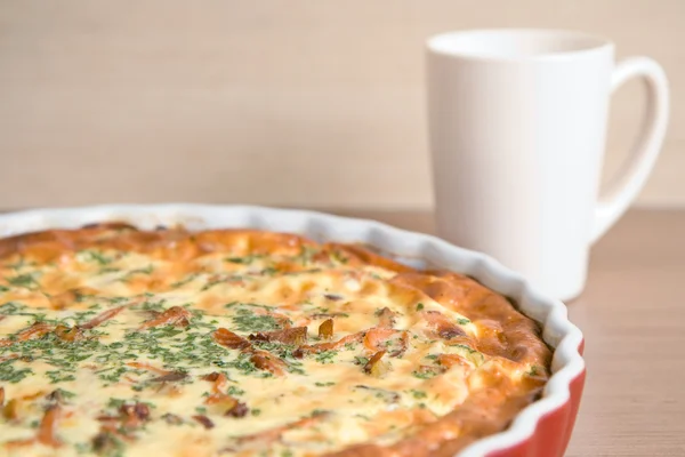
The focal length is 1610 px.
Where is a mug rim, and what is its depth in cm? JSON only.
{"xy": [570, 53], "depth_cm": 67.5}
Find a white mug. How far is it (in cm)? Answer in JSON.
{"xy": [532, 146], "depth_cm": 67.7}
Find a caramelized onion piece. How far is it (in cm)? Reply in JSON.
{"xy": [329, 345], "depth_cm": 58.3}
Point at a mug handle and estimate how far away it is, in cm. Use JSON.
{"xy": [642, 146], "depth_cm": 73.1}
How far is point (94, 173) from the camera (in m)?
0.860
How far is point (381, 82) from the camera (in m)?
0.839
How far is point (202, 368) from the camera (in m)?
0.566
